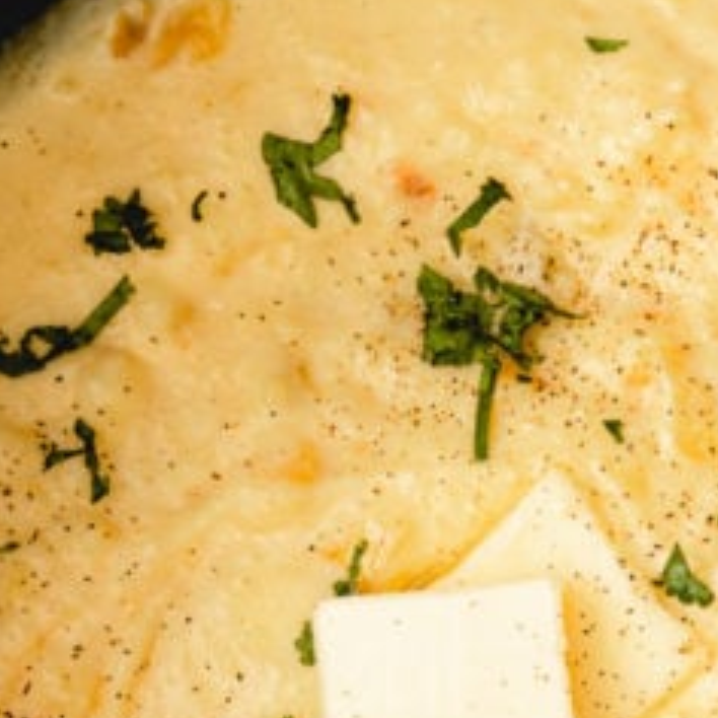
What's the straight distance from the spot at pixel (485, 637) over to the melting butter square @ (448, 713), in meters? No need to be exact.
0.01 meters

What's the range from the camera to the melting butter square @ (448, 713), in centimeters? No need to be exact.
42 centimeters

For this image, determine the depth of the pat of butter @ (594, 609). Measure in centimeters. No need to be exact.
43 centimeters

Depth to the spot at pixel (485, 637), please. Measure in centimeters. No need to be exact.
42 centimeters

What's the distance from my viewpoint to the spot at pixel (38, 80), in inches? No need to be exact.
17 inches

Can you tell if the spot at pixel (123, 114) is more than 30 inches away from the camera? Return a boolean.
false

